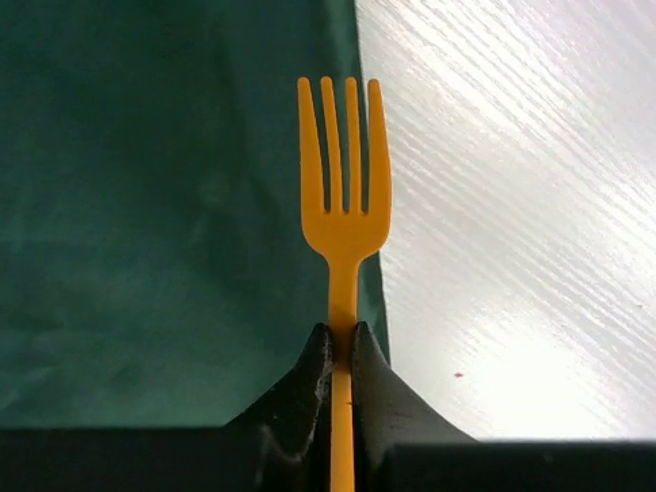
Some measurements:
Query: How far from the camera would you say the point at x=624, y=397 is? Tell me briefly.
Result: Its depth is about 242 mm.
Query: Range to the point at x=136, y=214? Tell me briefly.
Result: Estimated at 169 mm.
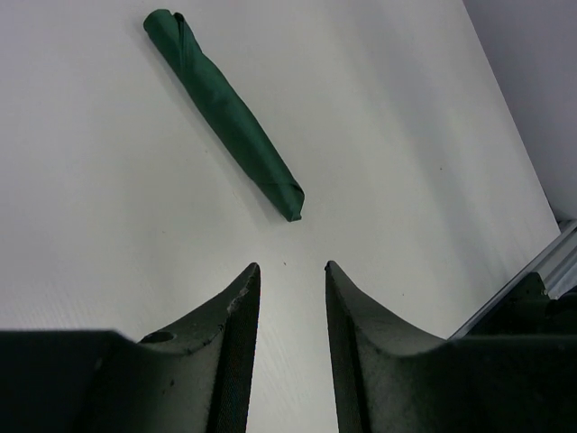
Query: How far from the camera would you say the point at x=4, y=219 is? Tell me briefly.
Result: Its depth is about 294 mm.
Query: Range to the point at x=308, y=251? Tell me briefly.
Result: Estimated at 422 mm.
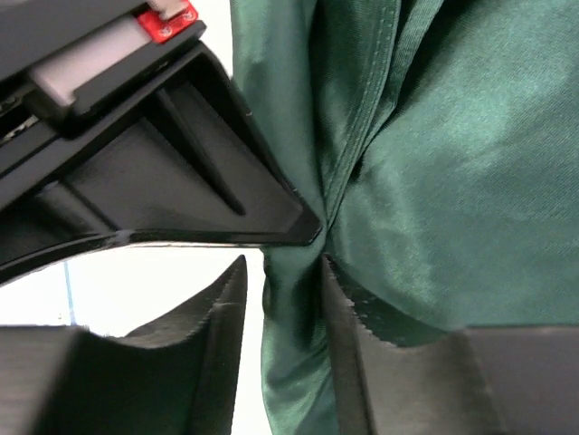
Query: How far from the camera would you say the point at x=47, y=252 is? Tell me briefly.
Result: Its depth is about 81 mm.
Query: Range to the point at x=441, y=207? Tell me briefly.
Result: Estimated at 124 mm.
